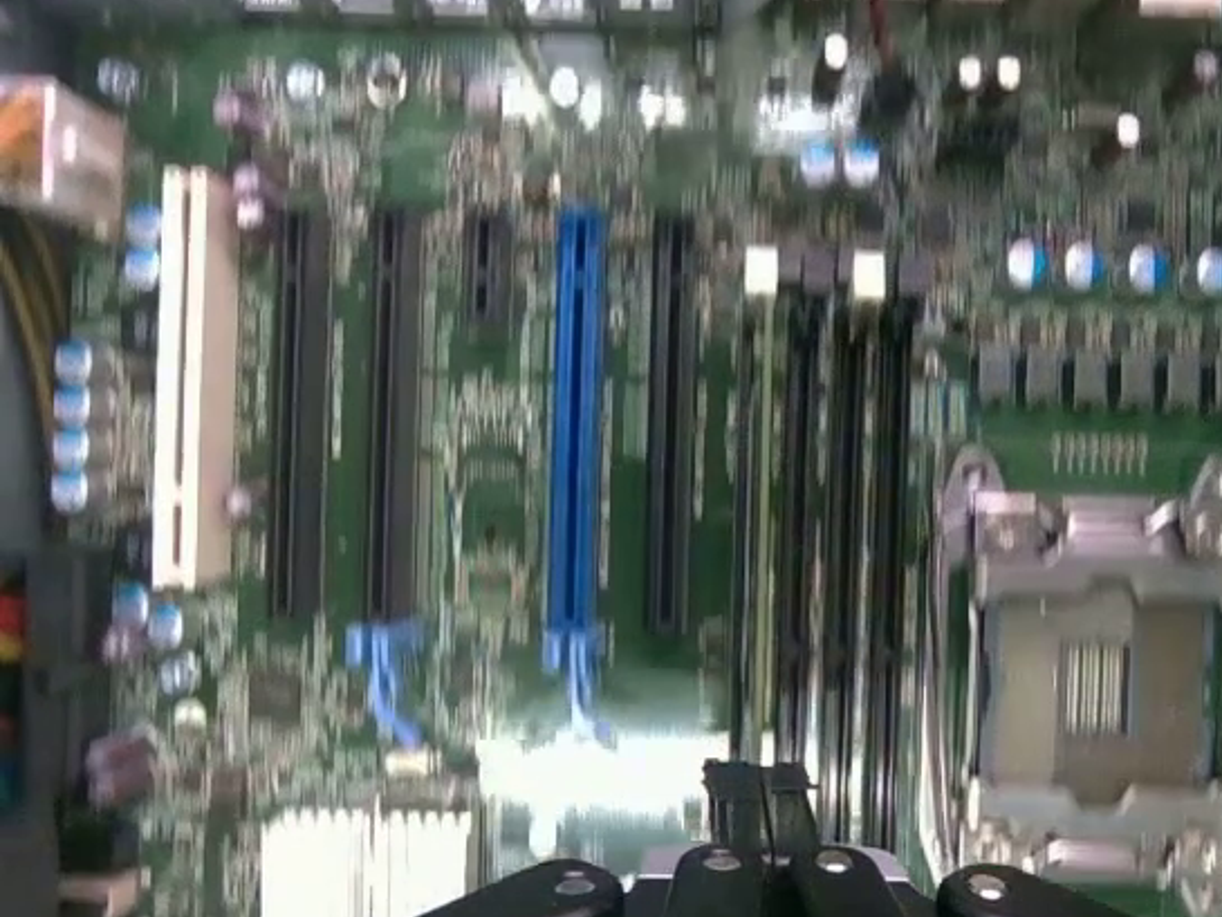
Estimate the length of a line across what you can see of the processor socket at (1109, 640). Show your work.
Physical size ≈ 8.6 cm
Edges: (1108, 497), (1113, 882)
Size in pixels = √((1113 − 1108)² + (882 − 497)²) = 385 px
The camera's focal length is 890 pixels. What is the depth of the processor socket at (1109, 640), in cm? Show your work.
Distance = focal length × physical size / size in pixels = 890 × 8.6 / 385 = 19.9 cm
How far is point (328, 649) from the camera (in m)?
0.20
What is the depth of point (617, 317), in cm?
19.6
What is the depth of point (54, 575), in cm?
17.9
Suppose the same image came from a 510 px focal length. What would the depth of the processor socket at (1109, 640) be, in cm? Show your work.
Distance = focal length × physical size / size in pixels = 510 × 8.6 / 385 = 11.4 cm
